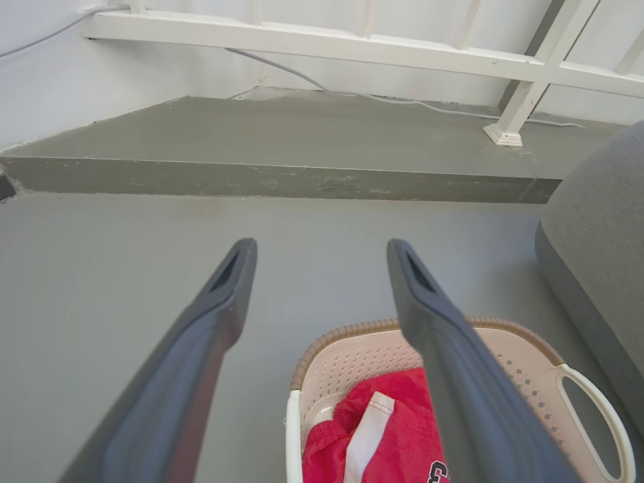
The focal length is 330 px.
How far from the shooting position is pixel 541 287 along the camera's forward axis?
59.2 centimetres

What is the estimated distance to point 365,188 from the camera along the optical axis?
0.661 meters

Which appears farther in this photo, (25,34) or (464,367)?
(25,34)

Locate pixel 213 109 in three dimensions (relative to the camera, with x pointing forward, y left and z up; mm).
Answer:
(703, 238, 291)

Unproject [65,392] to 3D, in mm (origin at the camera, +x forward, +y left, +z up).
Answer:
(374, 305, -180)

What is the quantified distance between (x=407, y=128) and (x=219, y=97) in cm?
47.2

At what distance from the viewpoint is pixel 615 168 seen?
0.428 meters

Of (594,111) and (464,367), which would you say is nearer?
(464,367)

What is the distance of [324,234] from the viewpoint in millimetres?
604

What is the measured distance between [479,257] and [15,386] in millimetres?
721

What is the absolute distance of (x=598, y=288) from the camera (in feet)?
1.461

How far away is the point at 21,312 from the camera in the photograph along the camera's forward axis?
42.3 cm

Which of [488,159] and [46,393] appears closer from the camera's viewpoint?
[46,393]

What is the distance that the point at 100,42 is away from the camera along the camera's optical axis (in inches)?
20.73

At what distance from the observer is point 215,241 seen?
555 mm

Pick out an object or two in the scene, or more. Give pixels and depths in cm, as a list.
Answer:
- raised concrete step (284, 174): 61.0 cm
- white railing (351, 47): 58.0 cm
- basket (351, 363): 38.0 cm

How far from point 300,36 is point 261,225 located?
0.339 meters

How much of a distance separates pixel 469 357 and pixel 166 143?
2.133 ft
